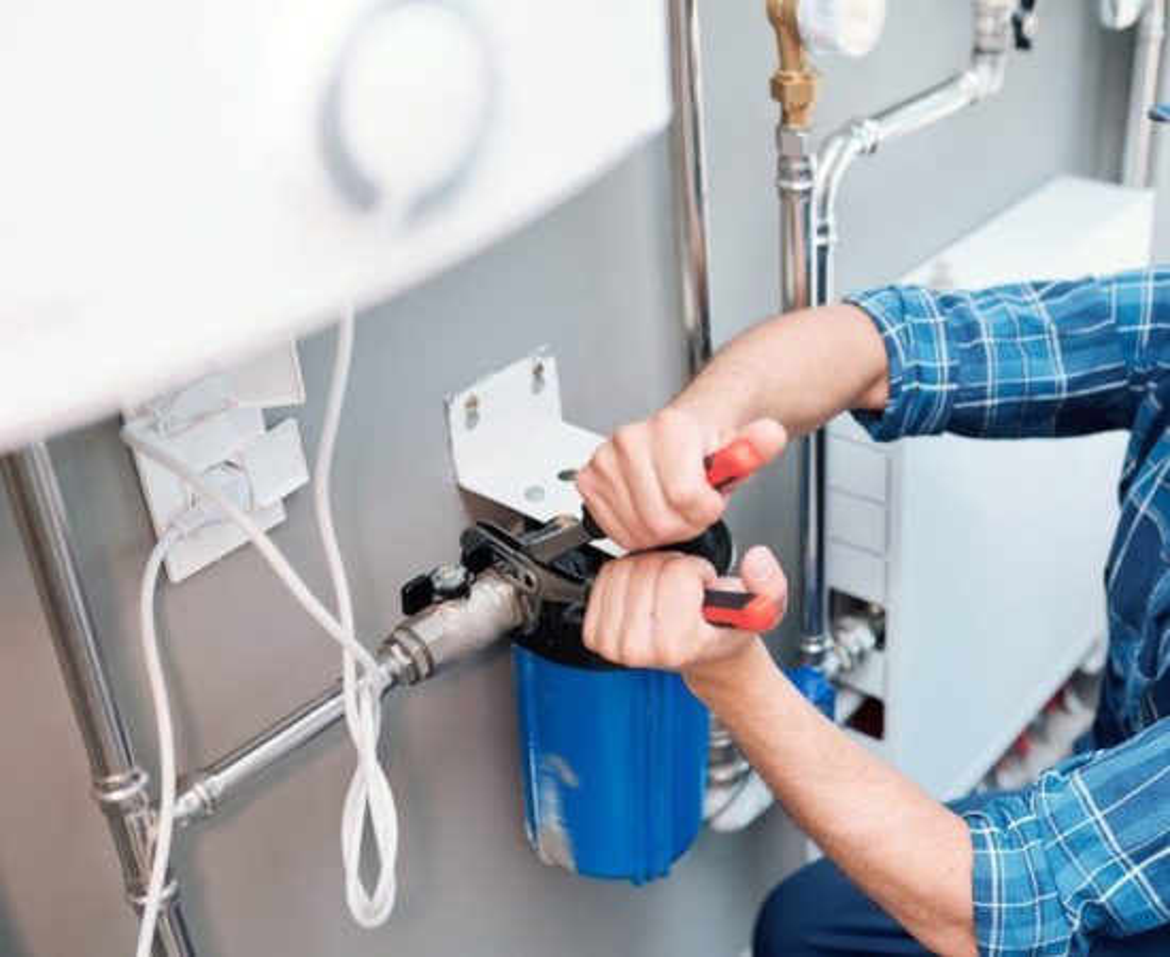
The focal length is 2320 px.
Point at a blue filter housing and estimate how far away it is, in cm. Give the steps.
Position in the image: (609, 766)
Edges: (562, 632), (654, 879)
Span in pixels = √((654 - 562)² + (879 - 632)²) = 264 px
Actual span ≈ 19.3 cm
Distance from the camera = focal length × actual span / span in pixels = 2320 × 19.3 / 264 = 169.6 cm
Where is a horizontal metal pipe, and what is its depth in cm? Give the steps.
Position in the image: (328, 709)
Edges: (175, 811), (511, 590)
Span in pixels = √((511 - 175)² + (811 - 590)²) = 402 px
Actual span ≈ 26.4 cm
Distance from the camera = focal length × actual span / span in pixels = 2320 × 26.4 / 402 = 152.4 cm
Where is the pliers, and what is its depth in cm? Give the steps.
Position in the image: (571, 532)
Edges: (464, 562), (771, 600)
Span in pixels = √((771 - 464)² + (600 - 562)²) = 309 px
Actual span ≈ 20.3 cm
Distance from the camera = focal length × actual span / span in pixels = 2320 × 20.3 / 309 = 152.4 cm
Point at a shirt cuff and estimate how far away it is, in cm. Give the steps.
Position in the image: (909, 362)
Edges: (903, 288), (917, 434)
Span in pixels = √((917 - 903)² + (434 - 288)²) = 147 px
Actual span ≈ 11.2 cm
Distance from the camera = focal length × actual span / span in pixels = 2320 × 11.2 / 147 = 176.8 cm
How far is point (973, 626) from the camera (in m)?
2.15
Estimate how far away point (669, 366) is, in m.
1.83
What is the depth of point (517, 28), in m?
1.06
